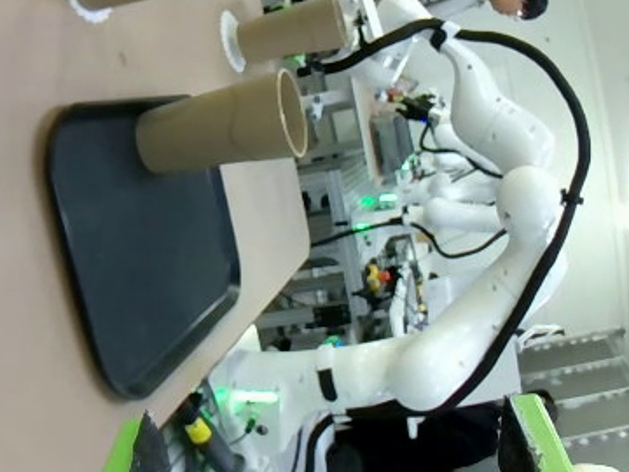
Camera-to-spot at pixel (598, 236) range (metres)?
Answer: 5.14 m
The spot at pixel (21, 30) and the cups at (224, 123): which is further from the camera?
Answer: The cups at (224, 123)
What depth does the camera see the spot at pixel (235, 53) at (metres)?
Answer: 0.94 m
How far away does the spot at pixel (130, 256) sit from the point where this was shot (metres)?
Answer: 0.58 m
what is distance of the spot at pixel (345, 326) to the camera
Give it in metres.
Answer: 2.64 m
